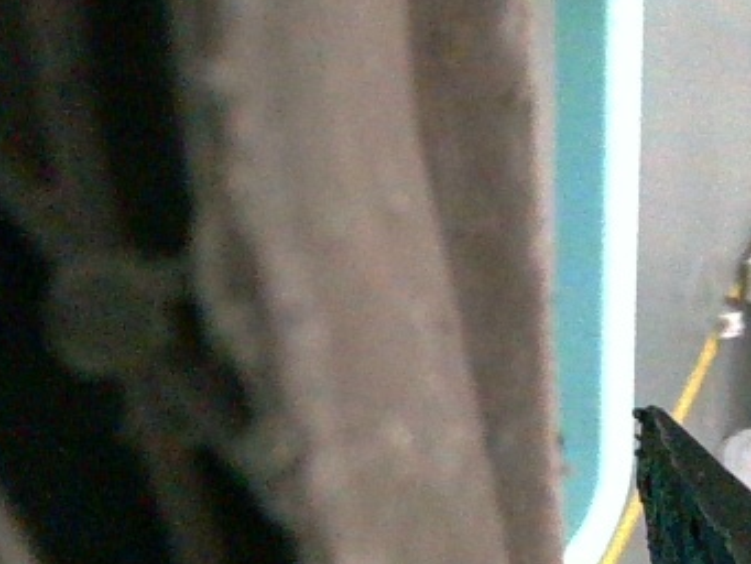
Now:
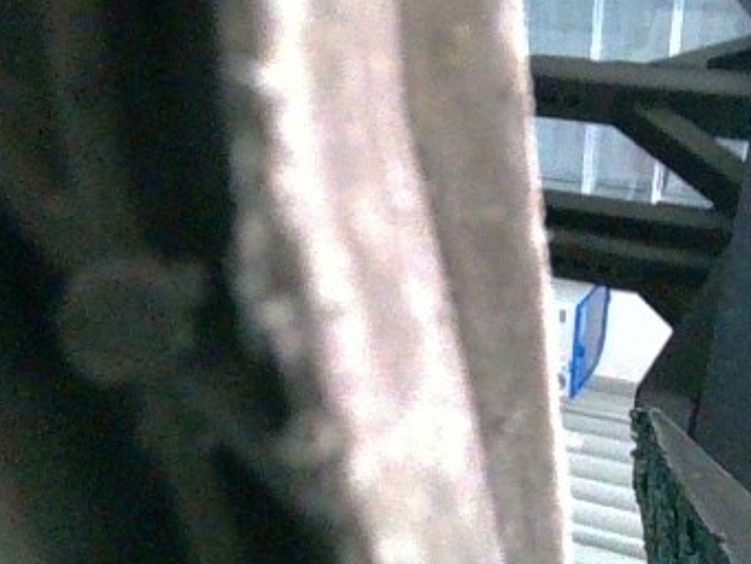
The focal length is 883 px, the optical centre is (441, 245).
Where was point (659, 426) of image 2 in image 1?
on the gripper
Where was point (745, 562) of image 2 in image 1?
on the gripper
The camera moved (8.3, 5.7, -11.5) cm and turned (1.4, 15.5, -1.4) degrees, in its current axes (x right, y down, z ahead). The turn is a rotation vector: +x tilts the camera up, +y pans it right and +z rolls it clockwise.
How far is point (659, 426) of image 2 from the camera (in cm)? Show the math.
In image 1: it moves with the camera, so can't triangulate
Estimated depth ≈ 9.4 cm
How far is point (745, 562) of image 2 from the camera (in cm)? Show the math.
In image 1: it moves with the camera, so can't triangulate
Estimated depth ≈ 7.3 cm
